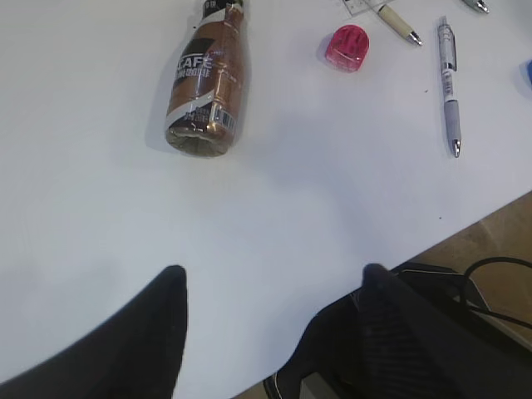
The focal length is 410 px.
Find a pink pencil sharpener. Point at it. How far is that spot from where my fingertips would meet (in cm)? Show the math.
Where the fingertips would meet: pixel (274, 293), depth ≈ 12.0 cm
Pink pencil sharpener: pixel (347, 47), depth ≈ 39.2 cm
Forward = object depth - fingertip depth = 39.2 - 12.0 = 27.2 cm
Right of the fingertips ≈ 7.5 cm
Down from the fingertips ≈ -16.3 cm
Straight-line distance = √(forward² + right² + down²) = √(27.2² + 7.5² + (-16.3)²) = 32.6 cm
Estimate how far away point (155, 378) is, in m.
0.094
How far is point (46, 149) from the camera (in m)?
0.367
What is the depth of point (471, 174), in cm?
38.6
